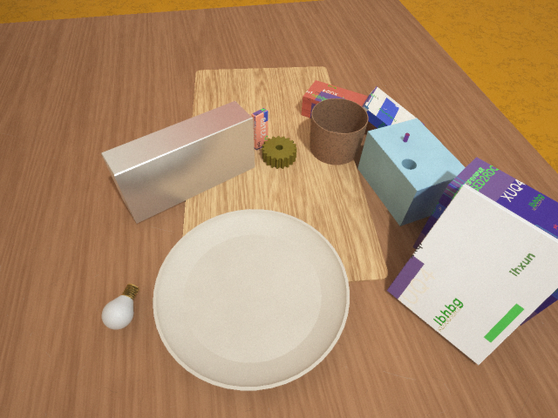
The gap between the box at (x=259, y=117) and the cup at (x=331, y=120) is 0.051 m.
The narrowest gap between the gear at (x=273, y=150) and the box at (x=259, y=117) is 0.004 m.
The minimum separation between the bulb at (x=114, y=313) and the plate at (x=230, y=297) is 0.016 m.
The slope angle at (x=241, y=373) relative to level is 25 degrees.
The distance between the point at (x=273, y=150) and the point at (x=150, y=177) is 0.150 m.
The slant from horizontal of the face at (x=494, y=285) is 60 degrees.
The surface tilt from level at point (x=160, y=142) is 0 degrees.
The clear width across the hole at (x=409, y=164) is 0.015 m.
